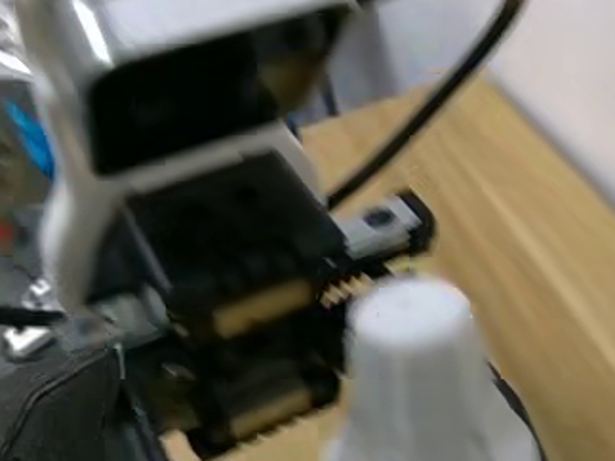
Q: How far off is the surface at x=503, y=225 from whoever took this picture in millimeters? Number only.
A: 439
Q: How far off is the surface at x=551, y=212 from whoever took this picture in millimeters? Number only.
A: 439
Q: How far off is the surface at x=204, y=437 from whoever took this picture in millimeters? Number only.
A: 147
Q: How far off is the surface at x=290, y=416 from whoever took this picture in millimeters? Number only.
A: 150
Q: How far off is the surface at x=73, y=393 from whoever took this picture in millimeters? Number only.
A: 85
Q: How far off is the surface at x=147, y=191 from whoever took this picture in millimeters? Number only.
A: 140
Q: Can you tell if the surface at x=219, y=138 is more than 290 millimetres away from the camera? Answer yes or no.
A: No
